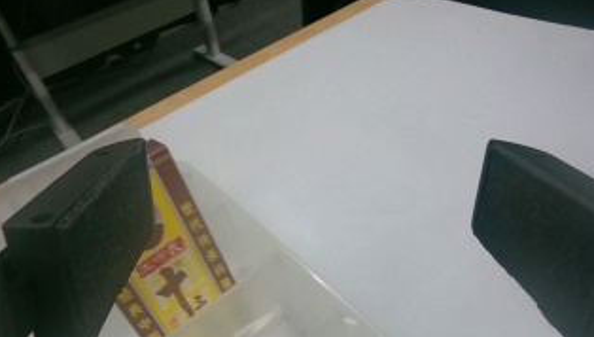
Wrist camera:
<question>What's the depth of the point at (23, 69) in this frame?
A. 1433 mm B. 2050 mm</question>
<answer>A</answer>
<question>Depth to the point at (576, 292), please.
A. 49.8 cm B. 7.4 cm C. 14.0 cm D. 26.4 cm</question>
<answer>B</answer>
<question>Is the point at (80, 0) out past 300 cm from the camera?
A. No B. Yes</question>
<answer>A</answer>
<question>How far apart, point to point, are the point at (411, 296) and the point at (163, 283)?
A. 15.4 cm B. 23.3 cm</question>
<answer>A</answer>
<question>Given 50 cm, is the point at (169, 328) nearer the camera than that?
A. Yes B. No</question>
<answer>A</answer>
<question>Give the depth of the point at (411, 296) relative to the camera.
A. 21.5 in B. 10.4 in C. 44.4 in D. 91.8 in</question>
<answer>B</answer>
